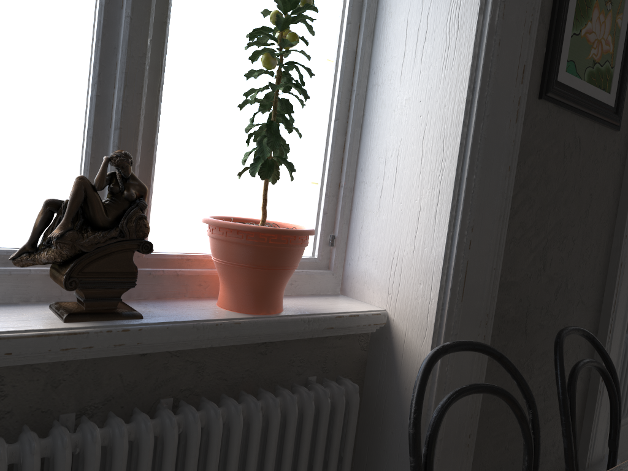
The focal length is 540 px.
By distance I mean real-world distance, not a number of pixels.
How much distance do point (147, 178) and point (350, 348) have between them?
69 centimetres

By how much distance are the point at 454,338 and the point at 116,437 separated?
81 centimetres

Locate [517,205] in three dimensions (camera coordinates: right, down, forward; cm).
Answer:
(51, -8, 154)

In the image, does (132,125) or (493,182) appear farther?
(493,182)

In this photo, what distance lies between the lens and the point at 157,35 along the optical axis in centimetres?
122

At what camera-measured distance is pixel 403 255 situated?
145 centimetres

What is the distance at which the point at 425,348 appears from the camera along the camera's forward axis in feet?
4.53

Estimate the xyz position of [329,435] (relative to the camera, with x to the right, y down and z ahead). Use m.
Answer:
(-0.02, 0.51, 1.38)

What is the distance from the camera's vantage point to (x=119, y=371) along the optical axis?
1086 millimetres

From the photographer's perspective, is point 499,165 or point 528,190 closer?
point 499,165

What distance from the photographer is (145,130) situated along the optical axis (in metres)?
1.23

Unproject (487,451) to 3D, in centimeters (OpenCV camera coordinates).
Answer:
(44, 64, 161)

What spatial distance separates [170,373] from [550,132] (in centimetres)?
123

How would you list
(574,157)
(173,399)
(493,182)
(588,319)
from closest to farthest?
(173,399)
(493,182)
(574,157)
(588,319)

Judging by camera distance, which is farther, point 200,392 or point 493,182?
point 493,182

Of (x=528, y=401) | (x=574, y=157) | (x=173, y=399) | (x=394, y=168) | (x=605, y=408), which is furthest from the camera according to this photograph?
(x=605, y=408)

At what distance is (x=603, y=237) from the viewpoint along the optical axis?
1916 millimetres

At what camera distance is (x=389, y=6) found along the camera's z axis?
1544mm

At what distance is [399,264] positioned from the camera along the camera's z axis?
1.47 m

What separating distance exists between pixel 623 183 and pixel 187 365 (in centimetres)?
163

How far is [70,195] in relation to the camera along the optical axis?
999mm

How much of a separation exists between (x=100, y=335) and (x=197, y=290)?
356 mm

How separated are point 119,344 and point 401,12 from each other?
1.12 meters
